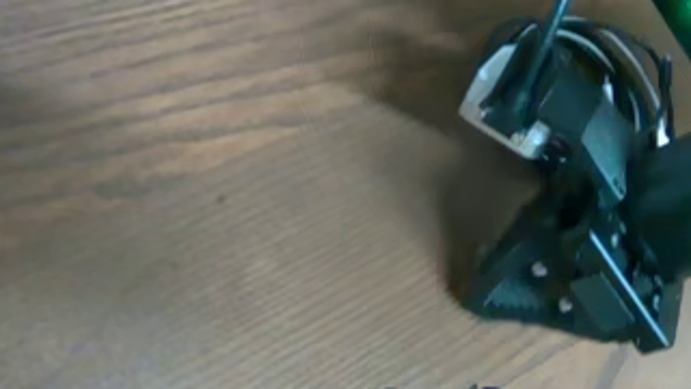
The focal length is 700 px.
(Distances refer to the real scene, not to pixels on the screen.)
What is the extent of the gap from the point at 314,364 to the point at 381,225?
0.256 feet

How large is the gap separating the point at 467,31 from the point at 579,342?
19.9cm

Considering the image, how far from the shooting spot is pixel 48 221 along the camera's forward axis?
0.319 metres

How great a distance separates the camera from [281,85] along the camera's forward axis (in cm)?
37.6

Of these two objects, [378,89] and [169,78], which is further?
[378,89]

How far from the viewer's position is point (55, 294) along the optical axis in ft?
1.014

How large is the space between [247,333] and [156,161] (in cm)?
9.1

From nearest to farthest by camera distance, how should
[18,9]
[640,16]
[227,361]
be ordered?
[227,361] < [18,9] < [640,16]

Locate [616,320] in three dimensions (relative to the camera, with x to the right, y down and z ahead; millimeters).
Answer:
(111, 52, 275)

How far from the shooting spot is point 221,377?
317mm

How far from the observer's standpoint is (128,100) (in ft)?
1.143

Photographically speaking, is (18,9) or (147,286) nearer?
(147,286)

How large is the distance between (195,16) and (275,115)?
0.067 m

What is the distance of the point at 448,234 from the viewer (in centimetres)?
37.6

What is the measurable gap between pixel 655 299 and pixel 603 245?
37mm

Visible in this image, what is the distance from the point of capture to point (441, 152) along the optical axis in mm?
393

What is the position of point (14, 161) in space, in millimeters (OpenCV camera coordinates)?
(-141, -15, 324)

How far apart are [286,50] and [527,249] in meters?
0.173

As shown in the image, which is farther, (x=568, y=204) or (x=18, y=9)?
(x=18, y=9)

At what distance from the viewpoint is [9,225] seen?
12.35 inches

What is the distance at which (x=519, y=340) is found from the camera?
36.7cm

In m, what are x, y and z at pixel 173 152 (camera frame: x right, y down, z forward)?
(-0.080, -0.020, 0.346)

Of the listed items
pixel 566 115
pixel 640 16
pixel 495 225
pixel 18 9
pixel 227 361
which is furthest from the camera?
pixel 640 16
